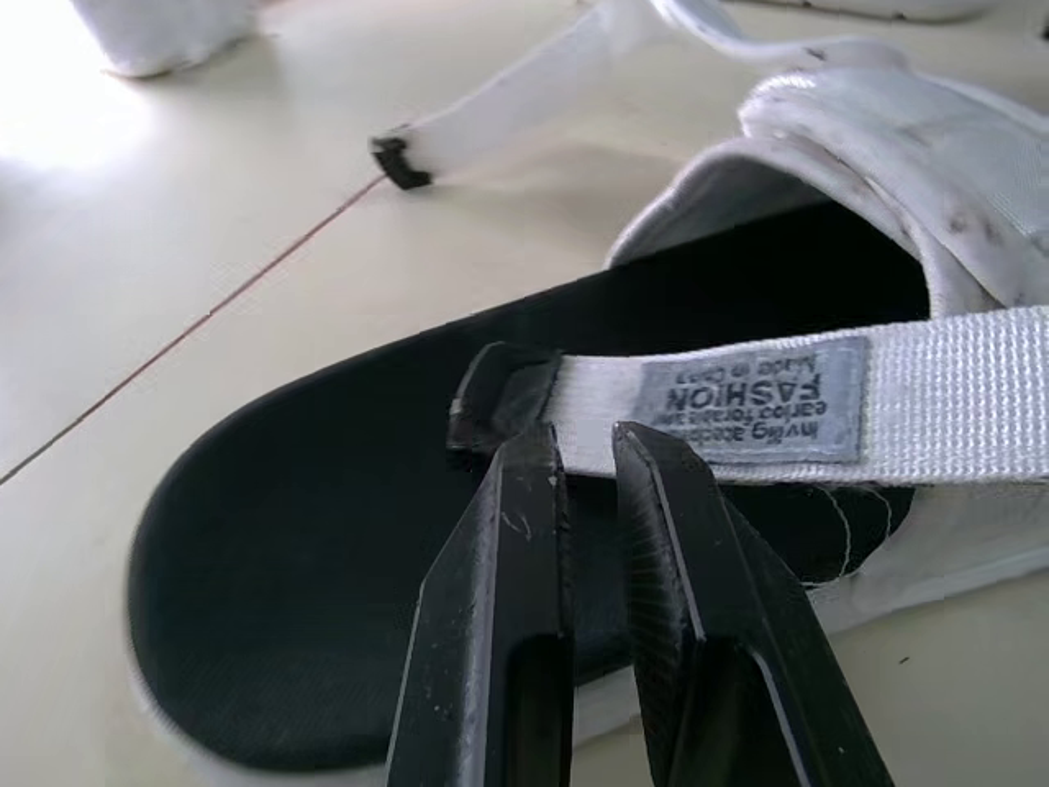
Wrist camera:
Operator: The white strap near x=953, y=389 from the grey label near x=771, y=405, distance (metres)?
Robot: 0.024 metres.
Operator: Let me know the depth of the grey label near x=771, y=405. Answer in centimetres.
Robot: 10.1 centimetres.
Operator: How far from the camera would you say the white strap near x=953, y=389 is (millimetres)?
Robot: 88 millimetres.
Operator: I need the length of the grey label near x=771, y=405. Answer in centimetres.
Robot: 3.6 centimetres.
